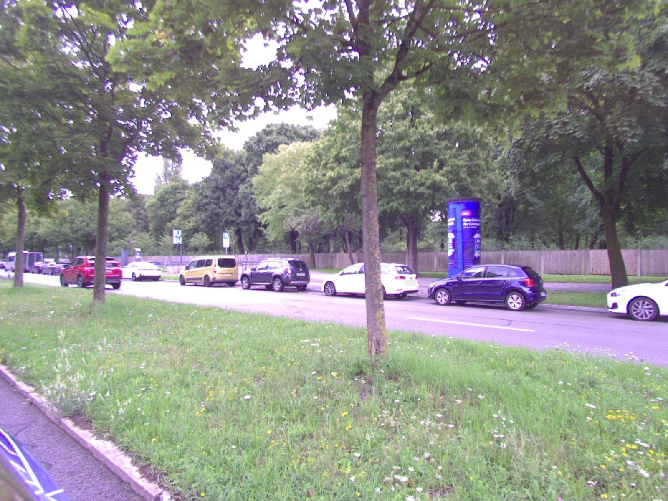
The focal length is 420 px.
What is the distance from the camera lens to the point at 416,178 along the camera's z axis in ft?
67.8

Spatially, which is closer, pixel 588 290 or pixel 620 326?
pixel 620 326

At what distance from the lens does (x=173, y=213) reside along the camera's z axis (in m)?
78.9

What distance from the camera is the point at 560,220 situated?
49195mm

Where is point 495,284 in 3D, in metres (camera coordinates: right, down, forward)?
(5.17, 1.05, 13.07)

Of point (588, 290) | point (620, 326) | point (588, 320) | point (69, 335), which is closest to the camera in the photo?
point (69, 335)

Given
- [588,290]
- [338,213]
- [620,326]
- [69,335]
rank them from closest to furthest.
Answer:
[69,335]
[620,326]
[588,290]
[338,213]

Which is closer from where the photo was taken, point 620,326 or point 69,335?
point 69,335

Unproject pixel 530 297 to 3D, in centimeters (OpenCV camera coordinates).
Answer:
(596, 140, 1242)

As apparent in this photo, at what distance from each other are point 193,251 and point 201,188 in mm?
12768

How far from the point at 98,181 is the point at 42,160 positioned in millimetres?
3253

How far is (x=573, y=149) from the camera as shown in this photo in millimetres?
11880

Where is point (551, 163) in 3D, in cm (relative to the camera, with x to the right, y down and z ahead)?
(659, -257, 1231)

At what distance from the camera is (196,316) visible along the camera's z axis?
30.9 feet

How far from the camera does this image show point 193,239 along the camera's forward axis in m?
71.0

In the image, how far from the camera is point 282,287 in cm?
2060

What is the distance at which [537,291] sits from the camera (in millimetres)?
12530

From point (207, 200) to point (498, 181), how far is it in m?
50.2

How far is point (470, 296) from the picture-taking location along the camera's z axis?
13640 mm

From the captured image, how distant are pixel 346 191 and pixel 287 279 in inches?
226

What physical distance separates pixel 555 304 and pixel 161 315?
480 inches

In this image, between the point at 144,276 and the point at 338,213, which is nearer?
the point at 338,213

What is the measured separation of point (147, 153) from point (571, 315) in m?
13.1
